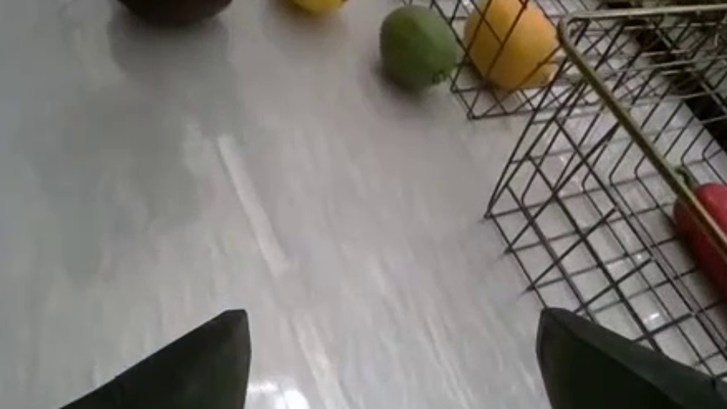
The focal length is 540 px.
Looking at the spot at pixel column 643, row 118 and the spot at pixel column 524, row 398, the camera sits closer to the spot at pixel column 524, row 398.
From the viewpoint of this photo, the spot at pixel column 664, row 391 is 70 mm away.
The depth gap between the spot at pixel column 53, row 129 and the farther spot at pixel column 688, row 146 is 155 mm.
The camera is separated from the spot at pixel column 128, row 143 by 297 mm.
The picture puts the spot at pixel column 262, row 283 at a depth of 272 mm.
